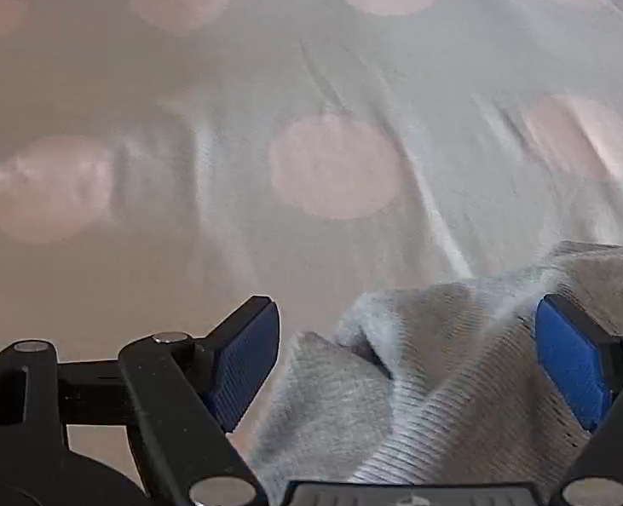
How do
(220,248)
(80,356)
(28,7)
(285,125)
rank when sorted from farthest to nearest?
(28,7) > (285,125) > (220,248) > (80,356)

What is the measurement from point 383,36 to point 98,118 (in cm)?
18.7

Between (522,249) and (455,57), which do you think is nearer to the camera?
(522,249)

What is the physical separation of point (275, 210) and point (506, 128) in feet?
0.465

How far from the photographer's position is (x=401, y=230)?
0.299 meters

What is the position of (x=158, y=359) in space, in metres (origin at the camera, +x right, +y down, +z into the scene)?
(-0.024, 0.017, 0.097)

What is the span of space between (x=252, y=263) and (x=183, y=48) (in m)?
0.166

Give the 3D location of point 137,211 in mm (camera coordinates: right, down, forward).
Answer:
(-84, -18, 300)

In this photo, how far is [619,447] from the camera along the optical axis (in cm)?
6.6

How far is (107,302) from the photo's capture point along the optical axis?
10.67 inches

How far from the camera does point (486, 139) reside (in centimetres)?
33.5

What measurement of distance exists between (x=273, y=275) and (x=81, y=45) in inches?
8.39

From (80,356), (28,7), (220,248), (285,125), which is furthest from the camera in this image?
(28,7)

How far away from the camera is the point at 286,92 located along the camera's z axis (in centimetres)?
35.4

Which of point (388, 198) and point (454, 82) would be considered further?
point (454, 82)

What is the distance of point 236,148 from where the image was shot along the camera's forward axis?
0.327 meters

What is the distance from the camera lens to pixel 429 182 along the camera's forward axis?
1.037 feet

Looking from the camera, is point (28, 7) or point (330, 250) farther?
point (28, 7)

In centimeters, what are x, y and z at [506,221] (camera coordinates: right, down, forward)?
(9.5, -1.5, 30.2)

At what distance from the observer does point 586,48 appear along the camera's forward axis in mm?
393

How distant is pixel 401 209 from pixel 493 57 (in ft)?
0.477

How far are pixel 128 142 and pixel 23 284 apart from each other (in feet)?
0.321

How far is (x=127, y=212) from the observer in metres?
0.300
